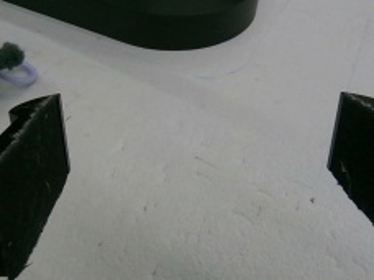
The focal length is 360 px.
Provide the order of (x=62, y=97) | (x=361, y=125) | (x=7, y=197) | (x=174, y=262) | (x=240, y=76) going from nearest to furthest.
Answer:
(x=7, y=197) < (x=361, y=125) < (x=174, y=262) < (x=62, y=97) < (x=240, y=76)

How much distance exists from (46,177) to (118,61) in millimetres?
177

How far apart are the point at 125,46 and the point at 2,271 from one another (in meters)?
0.220

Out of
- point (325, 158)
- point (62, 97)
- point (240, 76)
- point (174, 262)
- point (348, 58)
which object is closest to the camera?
point (174, 262)

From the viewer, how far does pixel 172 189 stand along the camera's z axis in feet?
0.618

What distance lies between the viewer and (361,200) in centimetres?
9.6

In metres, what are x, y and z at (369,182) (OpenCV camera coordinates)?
(0.046, 0.011, 0.093)

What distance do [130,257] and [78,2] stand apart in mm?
200

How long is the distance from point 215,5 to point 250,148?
0.541 ft

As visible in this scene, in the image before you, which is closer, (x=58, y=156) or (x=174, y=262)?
(x=58, y=156)

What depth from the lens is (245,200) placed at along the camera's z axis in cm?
18.6

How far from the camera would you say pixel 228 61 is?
0.264m

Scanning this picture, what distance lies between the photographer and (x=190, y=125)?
21.9 centimetres

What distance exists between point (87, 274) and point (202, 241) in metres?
0.054

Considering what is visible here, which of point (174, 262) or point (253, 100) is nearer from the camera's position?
point (174, 262)

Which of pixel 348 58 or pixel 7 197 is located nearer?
pixel 7 197

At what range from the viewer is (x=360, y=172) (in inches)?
3.81

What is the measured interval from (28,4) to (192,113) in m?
0.184

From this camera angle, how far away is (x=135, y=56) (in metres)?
0.263

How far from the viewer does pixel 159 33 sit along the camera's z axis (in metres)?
0.259

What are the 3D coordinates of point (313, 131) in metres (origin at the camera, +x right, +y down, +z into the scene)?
(0.077, -0.005, 0.221)

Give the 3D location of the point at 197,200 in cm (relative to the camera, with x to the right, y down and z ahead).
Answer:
(0.5, 3.1, 18.5)

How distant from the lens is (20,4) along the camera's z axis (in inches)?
11.81
